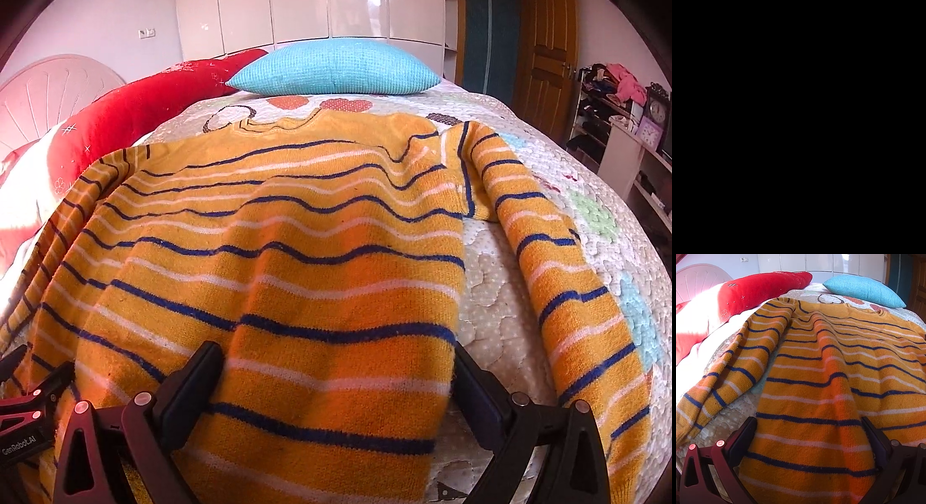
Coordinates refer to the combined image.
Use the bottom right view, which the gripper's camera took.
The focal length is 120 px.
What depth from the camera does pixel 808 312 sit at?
0.25 metres

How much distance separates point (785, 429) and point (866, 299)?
62.7 cm

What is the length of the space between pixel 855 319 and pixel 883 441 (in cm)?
26.0

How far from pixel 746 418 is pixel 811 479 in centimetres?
8.2

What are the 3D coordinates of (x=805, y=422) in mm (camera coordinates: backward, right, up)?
(-91, 4, -35)

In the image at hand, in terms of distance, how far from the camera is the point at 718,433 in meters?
0.09

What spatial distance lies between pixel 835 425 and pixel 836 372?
45mm

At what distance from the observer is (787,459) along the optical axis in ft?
0.23

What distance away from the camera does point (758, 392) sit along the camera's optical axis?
0.414 ft

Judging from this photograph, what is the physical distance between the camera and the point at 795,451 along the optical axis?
74 mm

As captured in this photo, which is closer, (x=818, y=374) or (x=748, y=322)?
(x=818, y=374)

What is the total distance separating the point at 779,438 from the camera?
0.270 ft

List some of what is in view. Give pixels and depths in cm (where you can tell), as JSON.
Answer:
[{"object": "red pillow", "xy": [763, 292], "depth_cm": 40.4}, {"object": "pink headboard", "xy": [688, 286]}]

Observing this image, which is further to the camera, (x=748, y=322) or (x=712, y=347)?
(x=712, y=347)

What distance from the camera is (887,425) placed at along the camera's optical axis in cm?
7.8

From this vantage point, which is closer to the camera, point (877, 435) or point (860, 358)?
point (877, 435)

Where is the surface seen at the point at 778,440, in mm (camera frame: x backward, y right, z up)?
(-81, -18, -47)

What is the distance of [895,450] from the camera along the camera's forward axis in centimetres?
4.8
